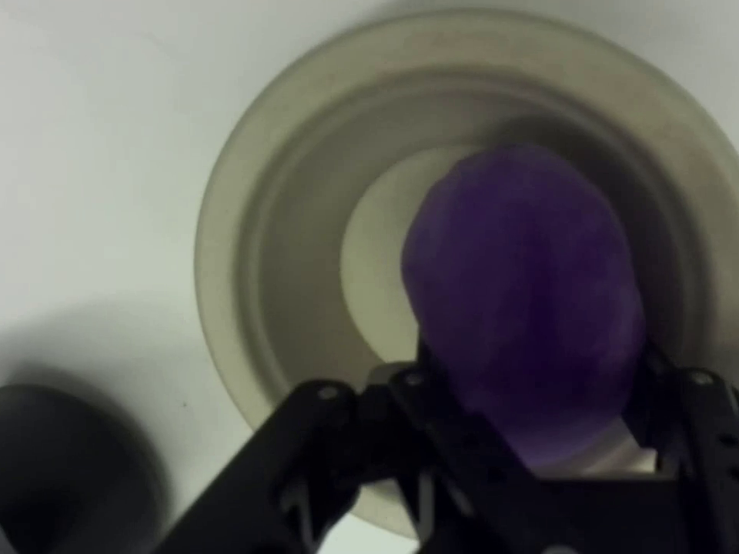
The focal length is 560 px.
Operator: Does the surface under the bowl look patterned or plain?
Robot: Mostly plain
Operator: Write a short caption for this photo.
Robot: Gripper holding a purple object over a bowl
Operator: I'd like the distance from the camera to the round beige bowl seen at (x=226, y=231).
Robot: 6.5 in
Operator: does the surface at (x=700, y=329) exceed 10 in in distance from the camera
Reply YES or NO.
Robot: NO
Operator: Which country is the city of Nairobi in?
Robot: Nairobi is in Kenya.
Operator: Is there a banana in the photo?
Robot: No, there is no banana in view.
